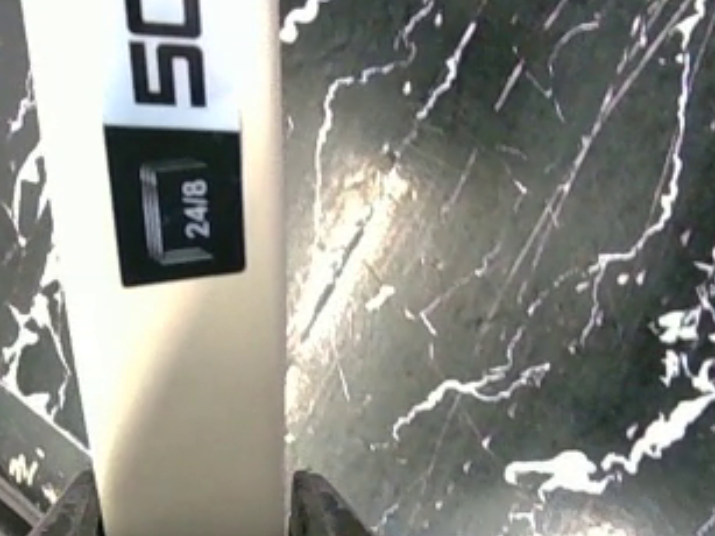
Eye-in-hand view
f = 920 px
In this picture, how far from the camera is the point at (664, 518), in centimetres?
21.5 cm
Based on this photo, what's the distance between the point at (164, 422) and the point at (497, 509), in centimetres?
14.2 cm
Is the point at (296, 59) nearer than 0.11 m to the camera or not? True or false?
False
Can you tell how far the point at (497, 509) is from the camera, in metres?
0.228 m
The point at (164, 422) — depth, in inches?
4.1 in
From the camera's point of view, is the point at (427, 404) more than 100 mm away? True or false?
True
